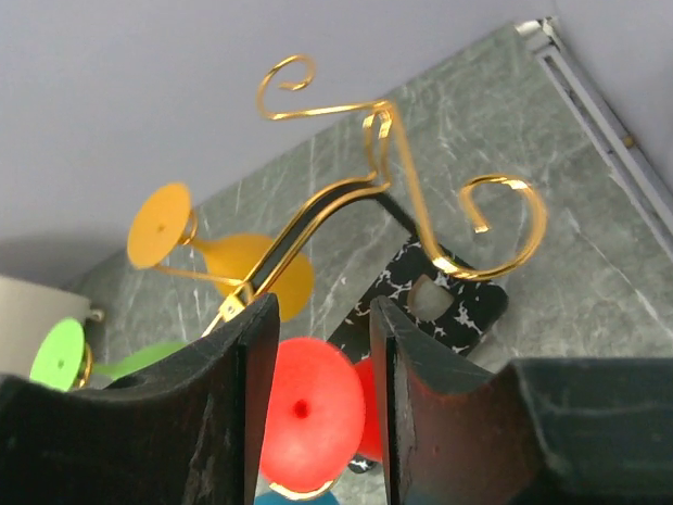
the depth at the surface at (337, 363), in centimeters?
21.8 centimeters
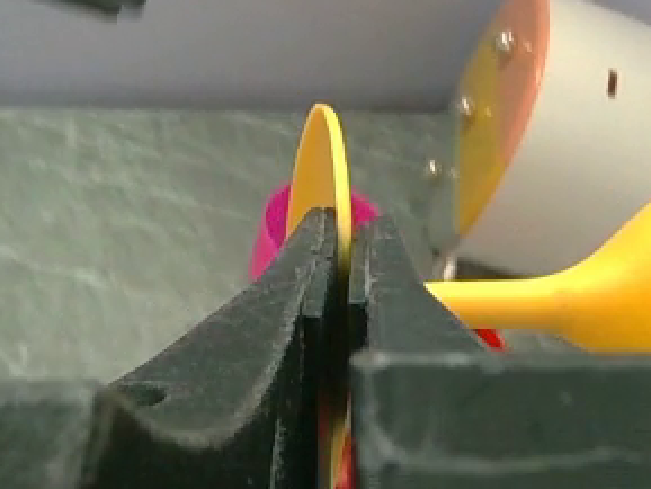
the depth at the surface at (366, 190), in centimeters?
84.5 centimeters
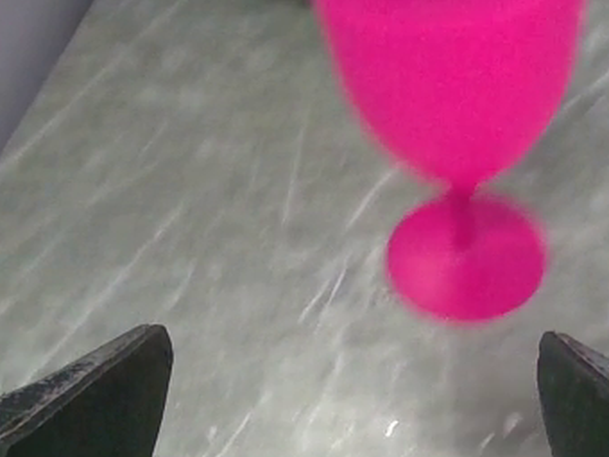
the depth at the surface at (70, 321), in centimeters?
35.4 centimeters
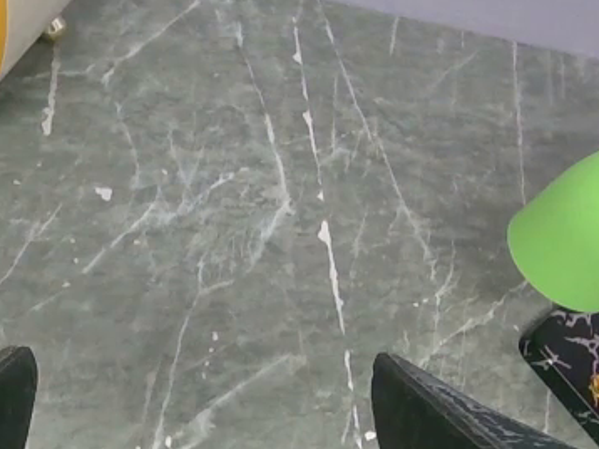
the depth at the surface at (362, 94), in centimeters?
64.6 centimeters
